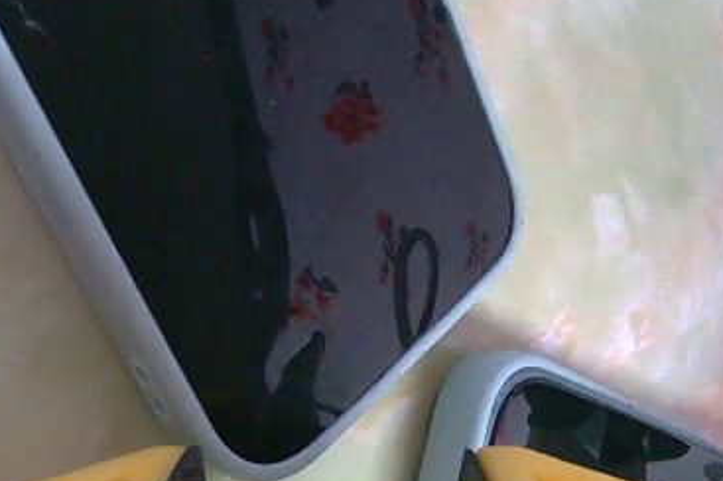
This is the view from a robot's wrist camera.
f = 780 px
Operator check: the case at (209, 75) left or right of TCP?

My answer: left.

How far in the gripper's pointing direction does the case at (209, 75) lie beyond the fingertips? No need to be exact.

2 cm ahead.

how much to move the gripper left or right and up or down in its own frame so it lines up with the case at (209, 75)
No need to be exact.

Shift 2 cm left and 4 cm up.

